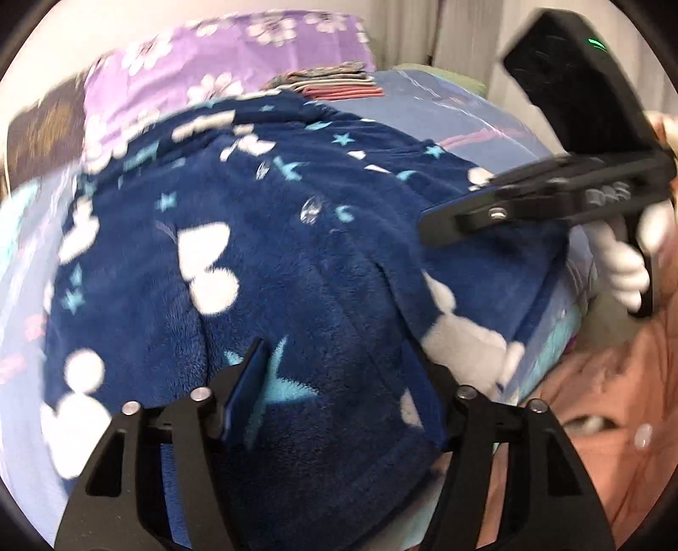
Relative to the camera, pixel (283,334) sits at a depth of 11cm.
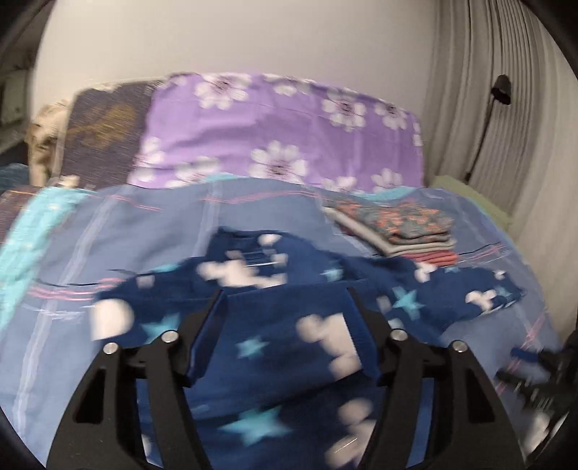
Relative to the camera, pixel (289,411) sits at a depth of 16cm.
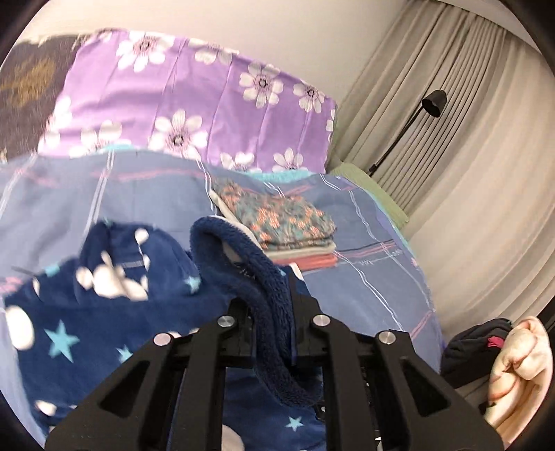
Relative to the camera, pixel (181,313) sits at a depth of 24cm.
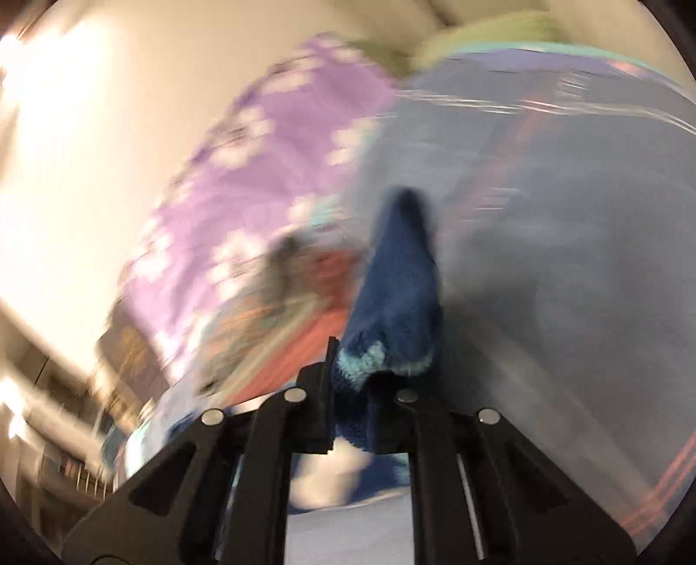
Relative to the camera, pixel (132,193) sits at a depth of 85cm.
